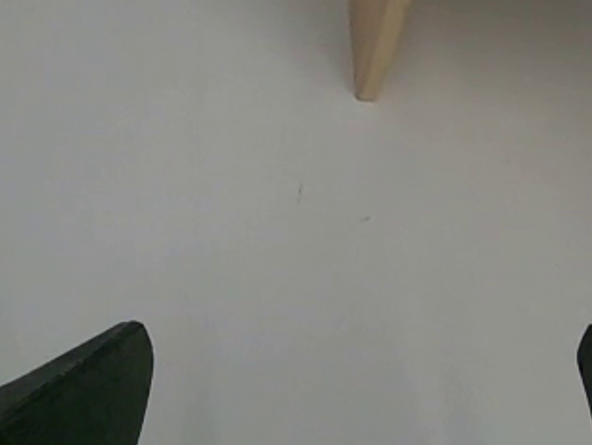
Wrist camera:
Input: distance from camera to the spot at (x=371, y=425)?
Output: around 0.413 m
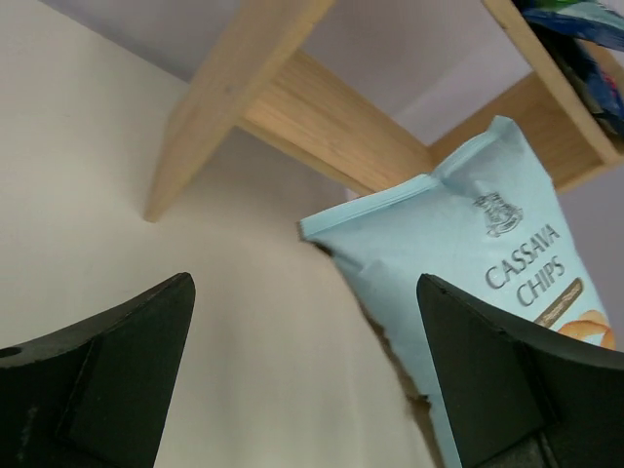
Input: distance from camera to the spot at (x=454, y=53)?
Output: around 0.685 m
